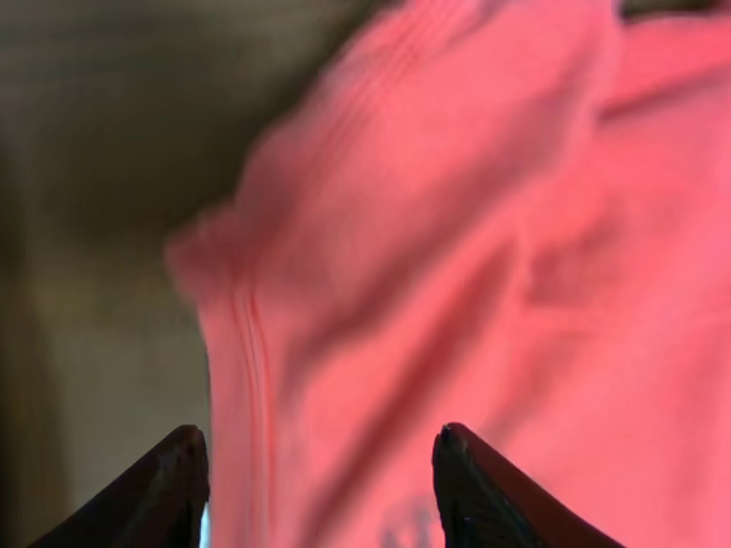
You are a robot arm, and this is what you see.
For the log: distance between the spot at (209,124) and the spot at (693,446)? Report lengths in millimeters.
237mm.
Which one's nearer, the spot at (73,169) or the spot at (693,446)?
The spot at (73,169).
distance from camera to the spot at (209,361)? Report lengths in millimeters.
171mm.
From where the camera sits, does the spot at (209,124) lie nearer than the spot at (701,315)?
Yes.
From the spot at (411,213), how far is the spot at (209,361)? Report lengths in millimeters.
91mm.
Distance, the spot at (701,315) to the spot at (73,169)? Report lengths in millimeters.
258mm.
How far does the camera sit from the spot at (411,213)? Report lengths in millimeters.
187mm.
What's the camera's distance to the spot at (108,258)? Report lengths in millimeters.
166mm.
